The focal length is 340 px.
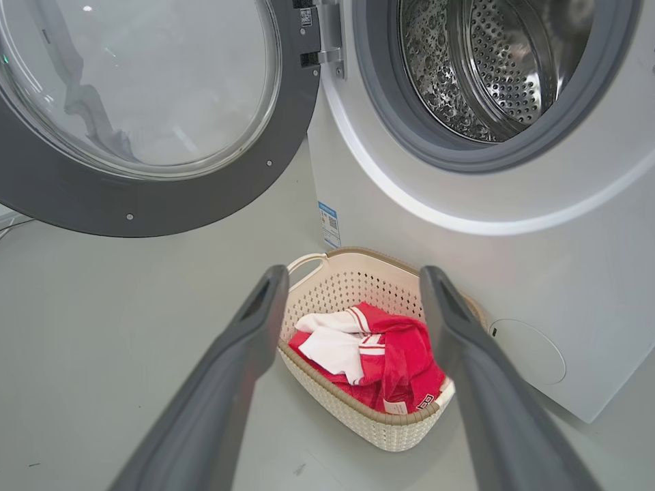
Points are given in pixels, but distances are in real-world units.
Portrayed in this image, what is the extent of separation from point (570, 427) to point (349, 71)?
1.946 ft

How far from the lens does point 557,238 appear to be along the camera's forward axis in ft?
1.172

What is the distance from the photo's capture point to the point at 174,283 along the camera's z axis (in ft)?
2.590

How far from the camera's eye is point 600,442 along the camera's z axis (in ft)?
1.385

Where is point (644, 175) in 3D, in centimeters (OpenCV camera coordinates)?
(27.2, -6.1, 27.8)

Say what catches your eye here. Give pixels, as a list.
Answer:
- steel drum (484, 62)

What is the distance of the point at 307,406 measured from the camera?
1.664 feet

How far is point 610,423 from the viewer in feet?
1.444

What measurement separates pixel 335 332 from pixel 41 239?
1.065m

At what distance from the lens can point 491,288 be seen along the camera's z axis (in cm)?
45.5

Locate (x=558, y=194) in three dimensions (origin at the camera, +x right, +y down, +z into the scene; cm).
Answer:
(24.8, -5.5, 35.6)

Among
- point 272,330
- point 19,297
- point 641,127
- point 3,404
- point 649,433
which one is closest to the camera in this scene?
point 272,330

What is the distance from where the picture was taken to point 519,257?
15.86 inches

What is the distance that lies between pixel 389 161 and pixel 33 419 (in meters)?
0.696

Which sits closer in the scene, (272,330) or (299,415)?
(272,330)

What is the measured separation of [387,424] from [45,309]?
80.9cm

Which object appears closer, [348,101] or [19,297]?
[348,101]

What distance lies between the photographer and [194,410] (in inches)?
2.59
